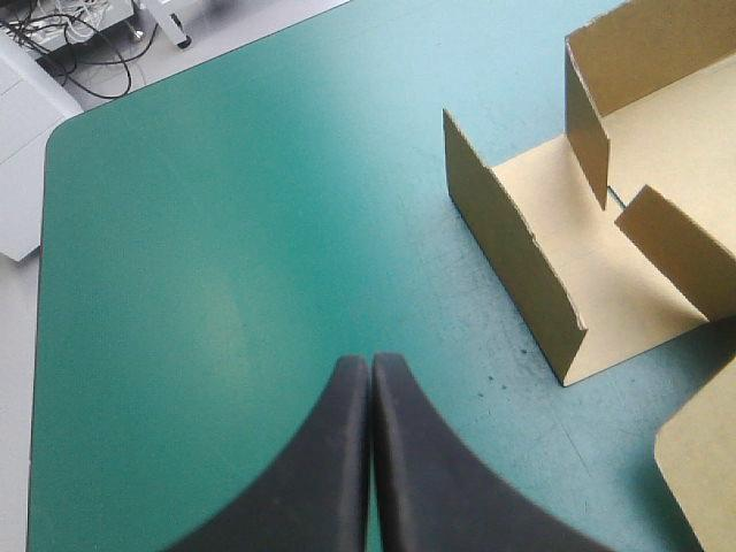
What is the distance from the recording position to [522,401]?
385 millimetres

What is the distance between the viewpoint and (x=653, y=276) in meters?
0.399

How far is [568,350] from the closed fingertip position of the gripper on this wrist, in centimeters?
26.2

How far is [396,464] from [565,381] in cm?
33.7

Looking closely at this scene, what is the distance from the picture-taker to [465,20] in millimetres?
560

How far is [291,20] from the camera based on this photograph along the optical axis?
195.9cm

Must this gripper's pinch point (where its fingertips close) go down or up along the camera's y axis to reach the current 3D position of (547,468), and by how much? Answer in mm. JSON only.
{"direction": "down", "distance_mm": 109}

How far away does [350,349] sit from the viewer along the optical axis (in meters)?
0.437

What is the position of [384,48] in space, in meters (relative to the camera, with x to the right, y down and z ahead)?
(0.021, -0.200, 0.573)

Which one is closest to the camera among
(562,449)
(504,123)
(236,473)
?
(562,449)

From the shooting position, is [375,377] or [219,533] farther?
[375,377]

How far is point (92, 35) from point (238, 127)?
5.836 feet

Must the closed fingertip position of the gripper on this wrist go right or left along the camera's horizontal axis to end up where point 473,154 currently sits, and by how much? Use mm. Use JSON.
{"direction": "right", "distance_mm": 71}

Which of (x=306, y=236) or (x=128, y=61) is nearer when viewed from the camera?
(x=306, y=236)

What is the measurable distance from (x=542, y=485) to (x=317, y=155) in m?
0.332

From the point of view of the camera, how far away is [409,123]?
1.710 feet

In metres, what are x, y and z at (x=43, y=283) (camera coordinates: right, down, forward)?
(-0.309, 0.034, 0.554)

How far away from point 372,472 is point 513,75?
1.530 ft

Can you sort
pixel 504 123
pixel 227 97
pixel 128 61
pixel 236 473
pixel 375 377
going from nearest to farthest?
pixel 375 377
pixel 236 473
pixel 504 123
pixel 227 97
pixel 128 61

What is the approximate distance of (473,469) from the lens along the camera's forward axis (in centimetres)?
7.5

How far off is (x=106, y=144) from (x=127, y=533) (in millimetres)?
395

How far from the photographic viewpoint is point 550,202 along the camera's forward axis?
44.6cm

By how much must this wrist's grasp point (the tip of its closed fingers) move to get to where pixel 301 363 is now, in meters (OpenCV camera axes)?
(-0.049, 0.059, 0.323)

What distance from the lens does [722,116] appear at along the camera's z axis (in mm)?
438

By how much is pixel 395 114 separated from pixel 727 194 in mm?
274

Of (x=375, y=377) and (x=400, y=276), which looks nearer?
(x=375, y=377)

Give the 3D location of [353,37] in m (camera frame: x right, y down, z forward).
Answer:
(-0.010, -0.219, 0.593)
